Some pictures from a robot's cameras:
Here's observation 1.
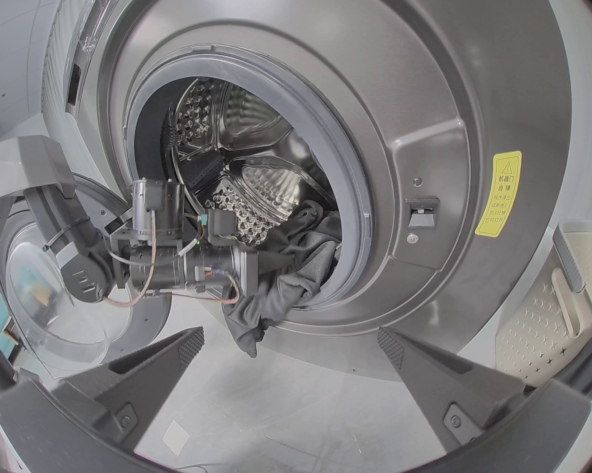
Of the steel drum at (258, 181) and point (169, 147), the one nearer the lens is point (169, 147).
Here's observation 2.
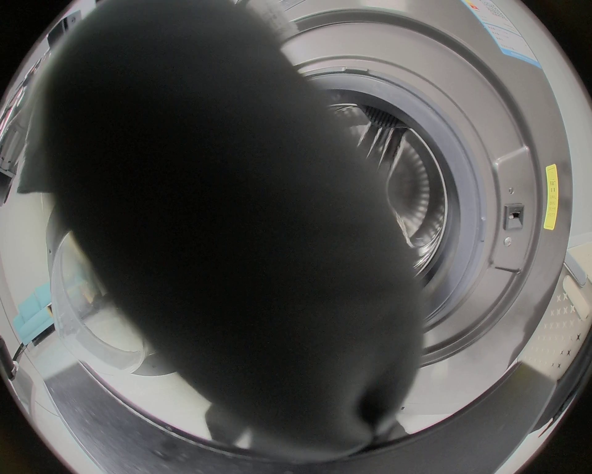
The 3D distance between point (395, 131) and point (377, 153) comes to 7 cm.
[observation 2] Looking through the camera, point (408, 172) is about 32 cm away.
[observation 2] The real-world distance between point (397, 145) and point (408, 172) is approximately 7 cm.
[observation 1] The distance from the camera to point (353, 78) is 8 cm.
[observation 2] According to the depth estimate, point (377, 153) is 34 cm from the camera.
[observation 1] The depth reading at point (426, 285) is 14 cm.
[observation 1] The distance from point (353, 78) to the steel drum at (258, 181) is 49 cm.
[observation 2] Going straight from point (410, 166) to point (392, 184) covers 6 cm.
